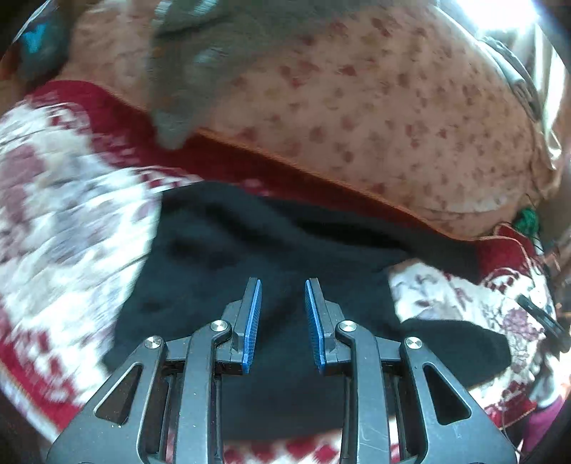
Input: How far is point column 112, row 323 from where the picture was taken, in mm?
Output: approximately 138 mm
Input: Does point column 215, row 58 appear closer to the camera than point column 347, row 159 in this picture? True or false?
Output: true
Input: Which of point column 340, row 214 and point column 313, row 265 is the camera farther from?
Output: point column 340, row 214
Input: Tell me the distance between point column 191, row 346 and point column 313, row 265. Give it in mm.
Output: approximately 168 mm
Input: How far would I have to move to get from point column 112, row 323 to point column 340, row 214 in a straight line, in mm?
Output: approximately 300 mm
Input: Tell me the distance between the camera and point column 191, row 346. Give it in mm.
Output: approximately 65 mm
